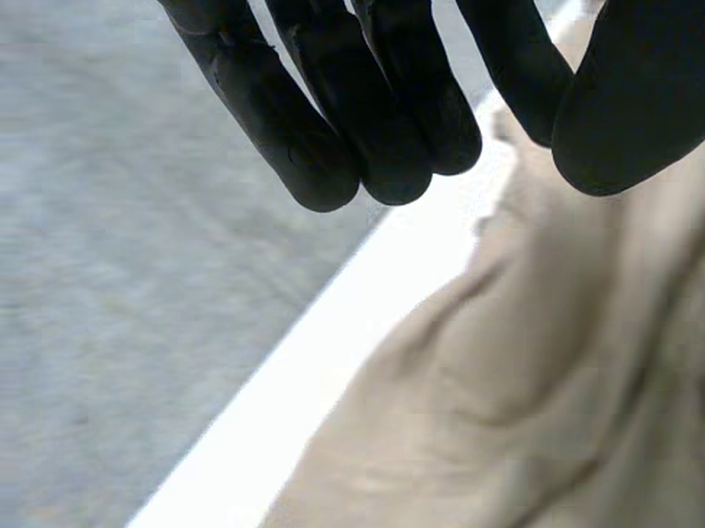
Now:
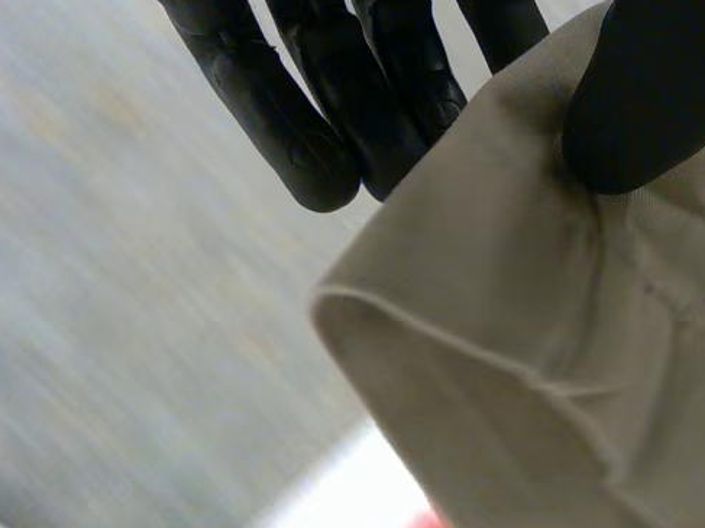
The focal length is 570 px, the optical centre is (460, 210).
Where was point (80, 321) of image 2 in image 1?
out of view
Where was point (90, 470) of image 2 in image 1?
out of view
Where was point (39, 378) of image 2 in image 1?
out of view
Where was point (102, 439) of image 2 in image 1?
out of view
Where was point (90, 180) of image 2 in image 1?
out of view
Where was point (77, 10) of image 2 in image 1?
out of view
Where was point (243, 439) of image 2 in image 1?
out of view
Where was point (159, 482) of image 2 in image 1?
out of view
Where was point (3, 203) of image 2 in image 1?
out of view
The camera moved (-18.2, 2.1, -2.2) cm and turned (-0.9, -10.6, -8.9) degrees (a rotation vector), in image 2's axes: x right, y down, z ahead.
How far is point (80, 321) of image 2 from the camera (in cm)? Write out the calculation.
In image 1: out of view, so can't triangulate
Estimated depth ≈ 53.1 cm
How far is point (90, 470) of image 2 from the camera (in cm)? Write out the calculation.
In image 1: out of view, so can't triangulate
Estimated depth ≈ 54.9 cm
